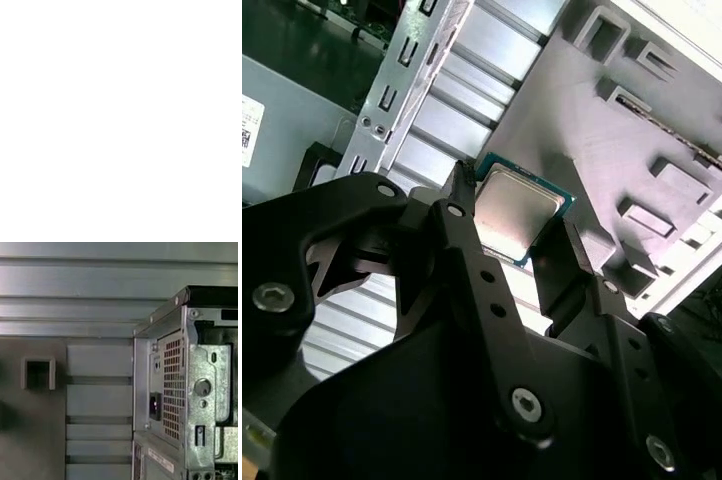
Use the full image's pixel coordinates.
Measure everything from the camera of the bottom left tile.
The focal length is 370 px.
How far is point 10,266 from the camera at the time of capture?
0.373 meters

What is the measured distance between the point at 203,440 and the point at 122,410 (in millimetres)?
173

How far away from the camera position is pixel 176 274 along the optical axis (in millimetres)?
396

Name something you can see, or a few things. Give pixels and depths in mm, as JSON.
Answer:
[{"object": "grey tray", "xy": [6, 456], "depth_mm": 353}, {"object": "slatted tabletop", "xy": [53, 259], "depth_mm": 380}]

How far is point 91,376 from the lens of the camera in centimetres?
37.7

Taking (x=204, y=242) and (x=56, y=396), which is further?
(x=204, y=242)

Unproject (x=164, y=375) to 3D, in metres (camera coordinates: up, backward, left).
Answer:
(-0.012, -0.317, -0.037)

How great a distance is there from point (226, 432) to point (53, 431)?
18.8 cm

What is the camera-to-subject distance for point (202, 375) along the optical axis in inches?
8.39

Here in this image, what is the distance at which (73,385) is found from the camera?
1.225ft

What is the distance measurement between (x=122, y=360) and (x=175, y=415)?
0.114m

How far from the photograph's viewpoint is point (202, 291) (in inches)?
8.48

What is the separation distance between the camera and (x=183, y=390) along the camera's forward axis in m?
0.214

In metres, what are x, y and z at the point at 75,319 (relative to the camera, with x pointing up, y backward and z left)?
(0.042, -0.379, 0.044)

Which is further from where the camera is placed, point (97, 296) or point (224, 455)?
point (97, 296)

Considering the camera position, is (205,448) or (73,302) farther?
(73,302)

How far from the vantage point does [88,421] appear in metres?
0.374

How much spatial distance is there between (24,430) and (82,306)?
5.41 inches
